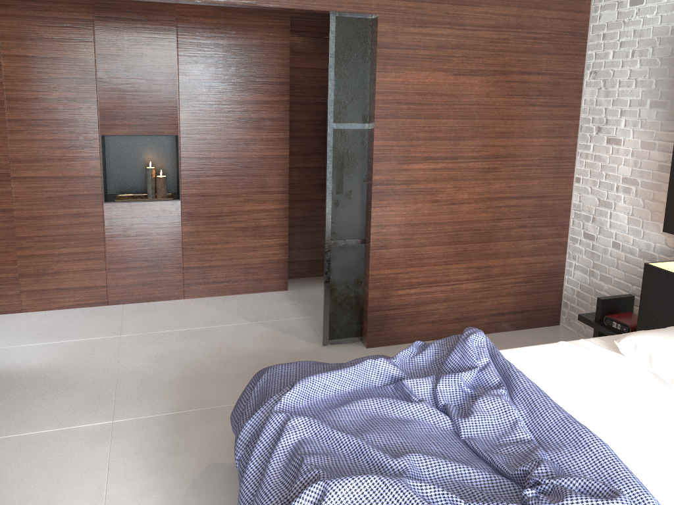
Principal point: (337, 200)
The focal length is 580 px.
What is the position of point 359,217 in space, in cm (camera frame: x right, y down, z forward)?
(15, 11, 372)

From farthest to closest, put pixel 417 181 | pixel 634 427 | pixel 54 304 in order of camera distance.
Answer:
pixel 54 304 → pixel 417 181 → pixel 634 427

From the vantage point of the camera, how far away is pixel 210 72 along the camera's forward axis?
14.3 feet

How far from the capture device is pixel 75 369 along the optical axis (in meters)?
3.42

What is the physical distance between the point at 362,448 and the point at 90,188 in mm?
3226

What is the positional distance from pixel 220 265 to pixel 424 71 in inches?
88.4

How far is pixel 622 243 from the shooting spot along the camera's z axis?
3669 millimetres

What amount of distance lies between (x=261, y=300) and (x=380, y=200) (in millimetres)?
1535

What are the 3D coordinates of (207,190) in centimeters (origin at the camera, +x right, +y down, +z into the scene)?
(-100, -8, 451)

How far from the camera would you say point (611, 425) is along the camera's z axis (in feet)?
7.14

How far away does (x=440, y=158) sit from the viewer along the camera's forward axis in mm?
3713

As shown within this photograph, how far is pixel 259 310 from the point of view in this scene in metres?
4.42

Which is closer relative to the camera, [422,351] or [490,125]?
[422,351]

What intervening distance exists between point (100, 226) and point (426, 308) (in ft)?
8.04

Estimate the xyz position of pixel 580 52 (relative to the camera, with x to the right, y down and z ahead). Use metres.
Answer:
(1.63, -0.99, 3.90)

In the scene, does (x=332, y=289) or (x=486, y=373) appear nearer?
(x=486, y=373)

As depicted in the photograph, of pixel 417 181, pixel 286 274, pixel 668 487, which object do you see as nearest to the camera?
pixel 668 487

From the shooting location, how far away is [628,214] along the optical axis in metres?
3.62

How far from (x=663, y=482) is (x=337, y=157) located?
2342 mm

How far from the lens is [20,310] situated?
4.25m

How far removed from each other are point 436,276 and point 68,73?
2.91 metres

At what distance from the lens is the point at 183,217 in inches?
177
